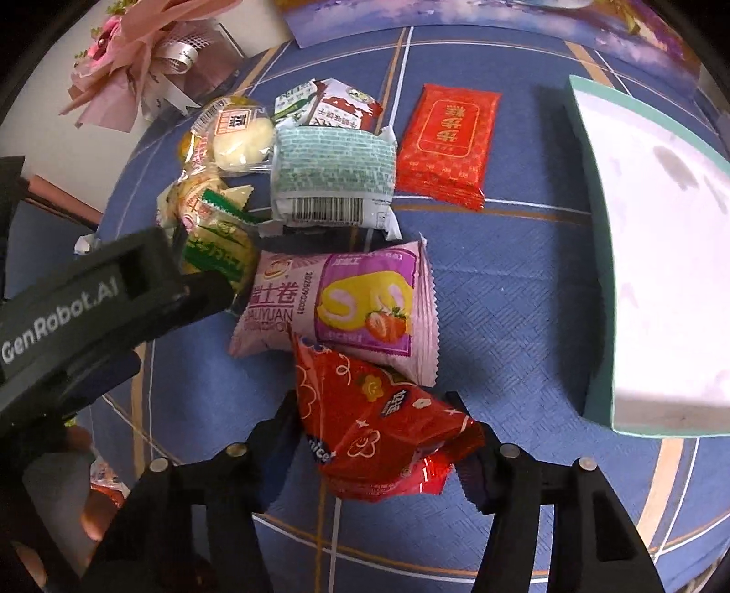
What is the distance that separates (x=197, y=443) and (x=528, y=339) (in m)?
0.230

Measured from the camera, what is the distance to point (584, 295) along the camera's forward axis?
114 mm

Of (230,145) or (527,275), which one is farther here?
(230,145)

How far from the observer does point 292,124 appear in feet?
0.354

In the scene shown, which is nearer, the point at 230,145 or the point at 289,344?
the point at 289,344

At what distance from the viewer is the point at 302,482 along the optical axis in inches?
5.56

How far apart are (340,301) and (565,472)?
4.19 inches

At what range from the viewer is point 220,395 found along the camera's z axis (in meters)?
0.169

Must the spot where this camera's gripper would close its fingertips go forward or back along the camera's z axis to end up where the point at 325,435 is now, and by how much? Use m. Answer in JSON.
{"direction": "back", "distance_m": 0.043}

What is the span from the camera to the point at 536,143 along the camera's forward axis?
13.3 centimetres

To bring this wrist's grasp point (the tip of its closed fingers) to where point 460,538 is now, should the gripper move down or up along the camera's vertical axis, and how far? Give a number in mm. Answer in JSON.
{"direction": "down", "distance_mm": 79}

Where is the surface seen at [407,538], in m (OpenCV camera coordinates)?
(0.021, 0.118, 0.118)

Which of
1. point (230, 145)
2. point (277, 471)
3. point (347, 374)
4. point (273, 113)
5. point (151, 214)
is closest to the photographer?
point (277, 471)

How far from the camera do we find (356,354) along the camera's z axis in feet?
0.372

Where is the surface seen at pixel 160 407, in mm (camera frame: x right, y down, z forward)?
(-185, 77, 190)

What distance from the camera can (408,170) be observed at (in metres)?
0.144

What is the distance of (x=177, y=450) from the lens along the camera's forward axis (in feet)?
0.579

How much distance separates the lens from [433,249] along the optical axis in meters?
0.143

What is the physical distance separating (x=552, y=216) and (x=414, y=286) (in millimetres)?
95

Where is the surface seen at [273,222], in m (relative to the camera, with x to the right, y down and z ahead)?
(-0.045, -0.047, 0.122)

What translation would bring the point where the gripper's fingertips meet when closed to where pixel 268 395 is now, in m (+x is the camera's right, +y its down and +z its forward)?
(-0.061, 0.008, 0.028)

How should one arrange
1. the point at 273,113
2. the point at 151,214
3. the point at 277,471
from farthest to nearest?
the point at 151,214, the point at 273,113, the point at 277,471

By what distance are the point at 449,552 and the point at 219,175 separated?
29.4 cm

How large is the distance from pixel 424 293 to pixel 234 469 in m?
0.097

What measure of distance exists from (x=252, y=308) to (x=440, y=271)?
98mm

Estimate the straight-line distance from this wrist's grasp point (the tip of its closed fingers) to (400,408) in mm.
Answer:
43
